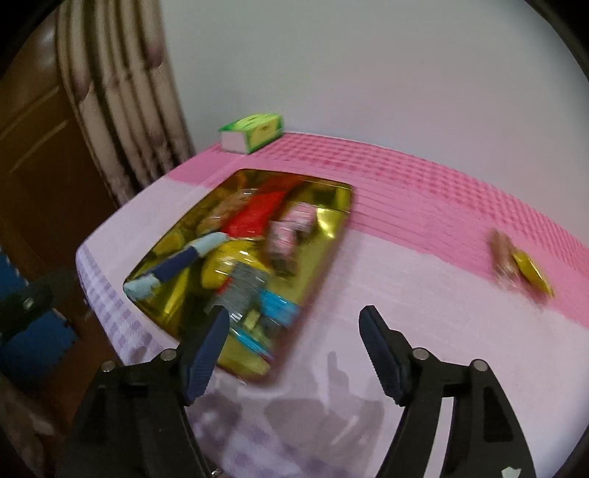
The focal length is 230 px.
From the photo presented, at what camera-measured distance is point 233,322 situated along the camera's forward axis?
18.1 cm

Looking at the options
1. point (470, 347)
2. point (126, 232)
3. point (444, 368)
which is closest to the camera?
point (444, 368)

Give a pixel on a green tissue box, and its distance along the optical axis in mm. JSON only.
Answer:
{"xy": [254, 132], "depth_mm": 458}

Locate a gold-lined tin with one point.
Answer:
(331, 239)

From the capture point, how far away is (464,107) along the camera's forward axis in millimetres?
285

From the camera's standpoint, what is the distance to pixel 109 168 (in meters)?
0.594

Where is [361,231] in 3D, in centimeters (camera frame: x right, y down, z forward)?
(8.6, -2.3, 27.7)

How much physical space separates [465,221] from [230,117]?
71.3 centimetres

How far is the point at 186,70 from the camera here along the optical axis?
1.848 ft

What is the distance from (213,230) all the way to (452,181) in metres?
0.430

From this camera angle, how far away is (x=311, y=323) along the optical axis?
20.2cm

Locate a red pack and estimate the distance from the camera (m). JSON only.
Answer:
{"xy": [257, 213], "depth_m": 0.274}

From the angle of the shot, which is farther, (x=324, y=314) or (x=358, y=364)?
(x=324, y=314)

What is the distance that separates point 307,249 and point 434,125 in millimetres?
391

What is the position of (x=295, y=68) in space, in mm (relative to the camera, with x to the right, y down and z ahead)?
(4, -439, 423)

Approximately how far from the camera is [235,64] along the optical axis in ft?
1.569

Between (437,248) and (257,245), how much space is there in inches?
8.70

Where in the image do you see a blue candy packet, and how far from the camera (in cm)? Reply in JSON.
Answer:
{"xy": [276, 309], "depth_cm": 18.5}

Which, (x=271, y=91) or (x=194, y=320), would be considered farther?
(x=271, y=91)

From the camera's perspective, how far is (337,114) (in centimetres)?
46.5

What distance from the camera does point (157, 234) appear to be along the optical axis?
31.5 cm
